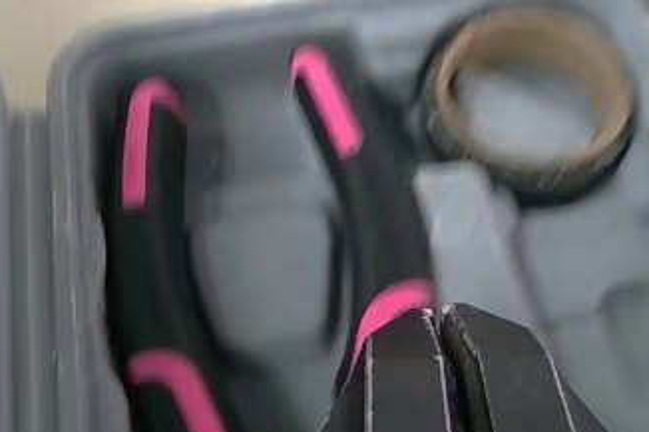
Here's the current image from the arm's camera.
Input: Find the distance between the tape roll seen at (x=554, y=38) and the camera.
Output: 15.5 centimeters
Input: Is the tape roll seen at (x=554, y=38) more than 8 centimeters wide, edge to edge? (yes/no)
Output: no
